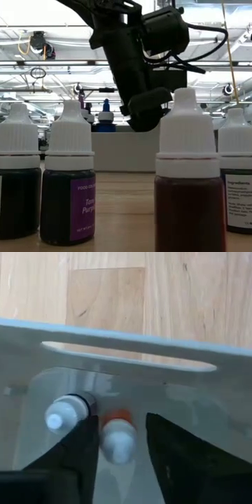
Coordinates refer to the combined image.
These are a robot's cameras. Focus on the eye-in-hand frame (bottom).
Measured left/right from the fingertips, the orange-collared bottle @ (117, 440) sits 0.3 centimeters left.
